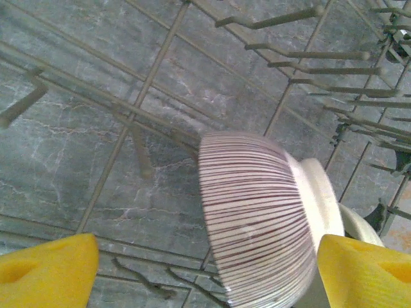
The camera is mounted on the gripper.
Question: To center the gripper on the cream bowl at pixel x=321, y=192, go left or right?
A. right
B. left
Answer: A.

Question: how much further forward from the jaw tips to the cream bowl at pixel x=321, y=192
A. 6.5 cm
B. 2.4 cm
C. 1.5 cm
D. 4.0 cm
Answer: D.

